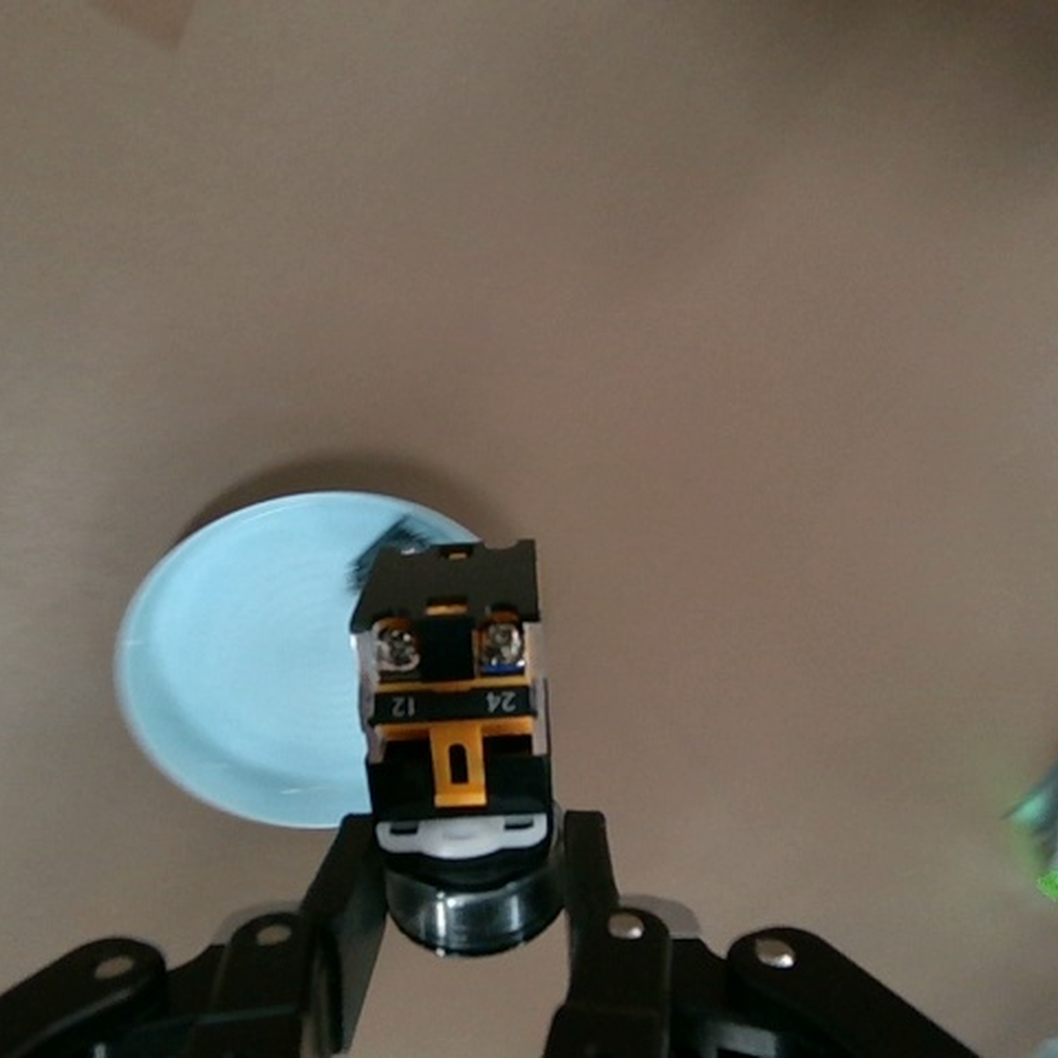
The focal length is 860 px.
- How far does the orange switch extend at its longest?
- Approximately 0.070 m
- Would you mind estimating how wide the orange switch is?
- Approximately 0.028 m
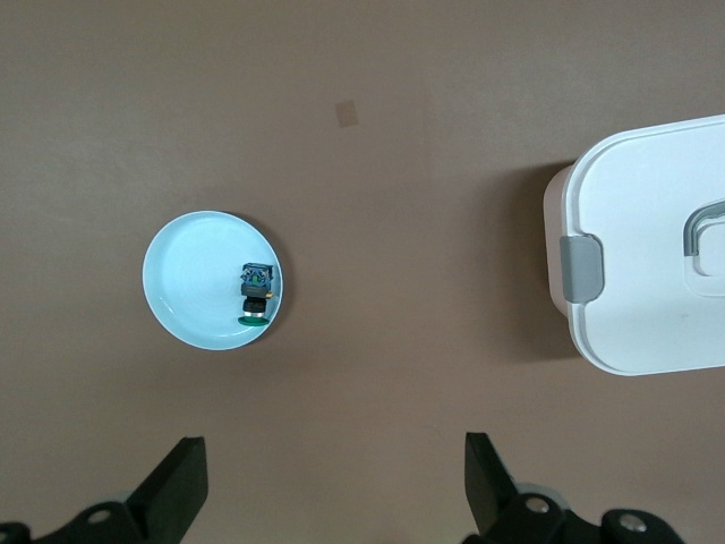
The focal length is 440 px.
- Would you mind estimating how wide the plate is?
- Approximately 0.187 m
